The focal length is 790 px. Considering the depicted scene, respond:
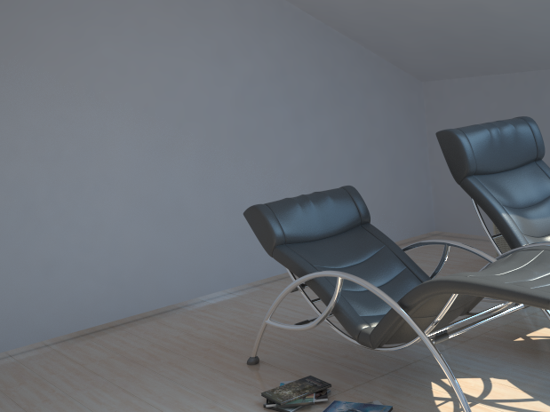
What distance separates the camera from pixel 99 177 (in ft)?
18.7

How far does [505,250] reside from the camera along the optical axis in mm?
5824

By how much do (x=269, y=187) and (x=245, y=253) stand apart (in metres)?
0.58

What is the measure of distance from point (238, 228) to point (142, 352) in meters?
1.56

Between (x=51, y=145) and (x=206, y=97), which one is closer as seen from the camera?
(x=51, y=145)

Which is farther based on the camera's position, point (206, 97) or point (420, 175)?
point (420, 175)

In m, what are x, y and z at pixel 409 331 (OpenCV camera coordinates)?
(0.65, 0.61, 3.80)

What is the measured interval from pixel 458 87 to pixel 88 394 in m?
4.35

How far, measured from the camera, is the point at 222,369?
463 centimetres

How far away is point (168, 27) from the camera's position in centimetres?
594

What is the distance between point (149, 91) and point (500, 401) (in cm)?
344

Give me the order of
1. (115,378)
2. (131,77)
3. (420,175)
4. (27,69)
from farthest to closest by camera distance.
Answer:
(420,175) → (131,77) → (27,69) → (115,378)

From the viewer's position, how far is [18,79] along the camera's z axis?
17.5ft

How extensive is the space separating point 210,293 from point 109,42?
2.07 m

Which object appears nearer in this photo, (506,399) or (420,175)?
(506,399)

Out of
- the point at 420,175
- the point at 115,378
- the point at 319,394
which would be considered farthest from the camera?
the point at 420,175

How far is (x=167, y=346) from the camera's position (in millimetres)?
5201

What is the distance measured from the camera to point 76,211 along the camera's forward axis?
562 centimetres

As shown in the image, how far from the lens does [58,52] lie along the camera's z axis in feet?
18.0

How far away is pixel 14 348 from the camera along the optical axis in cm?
543

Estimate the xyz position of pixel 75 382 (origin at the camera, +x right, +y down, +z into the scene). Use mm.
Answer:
(-1173, 1041, 4735)

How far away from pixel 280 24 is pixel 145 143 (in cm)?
158

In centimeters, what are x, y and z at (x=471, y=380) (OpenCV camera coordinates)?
(101, 90, 402)
